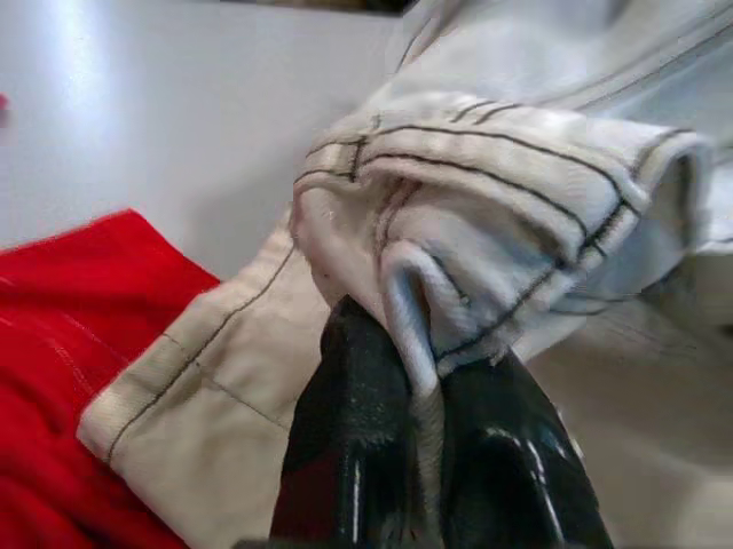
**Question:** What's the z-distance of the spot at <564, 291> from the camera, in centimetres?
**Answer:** Approximately 6 centimetres

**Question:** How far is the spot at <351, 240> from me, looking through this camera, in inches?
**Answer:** Approximately 3 inches

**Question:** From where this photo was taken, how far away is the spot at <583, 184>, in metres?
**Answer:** Approximately 0.06 metres

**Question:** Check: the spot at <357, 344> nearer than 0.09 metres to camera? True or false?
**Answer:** True

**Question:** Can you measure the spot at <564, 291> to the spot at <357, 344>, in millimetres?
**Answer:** Approximately 30 millimetres

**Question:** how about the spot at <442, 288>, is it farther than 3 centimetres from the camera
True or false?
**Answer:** True

